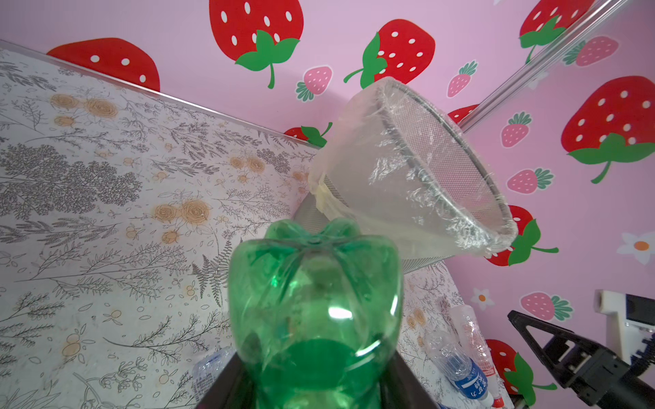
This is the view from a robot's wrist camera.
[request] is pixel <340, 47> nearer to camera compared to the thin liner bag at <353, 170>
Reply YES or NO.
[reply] NO.
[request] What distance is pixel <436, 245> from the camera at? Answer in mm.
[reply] Approximately 241 millimetres.
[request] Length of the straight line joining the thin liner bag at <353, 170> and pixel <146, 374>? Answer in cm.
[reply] That's roughly 31.1 centimetres.
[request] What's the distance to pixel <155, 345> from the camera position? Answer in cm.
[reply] Estimated at 27.1 centimetres.
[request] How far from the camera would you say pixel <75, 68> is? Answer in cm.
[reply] That's 39.0 centimetres.
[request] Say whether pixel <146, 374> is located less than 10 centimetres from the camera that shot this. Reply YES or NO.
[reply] NO.
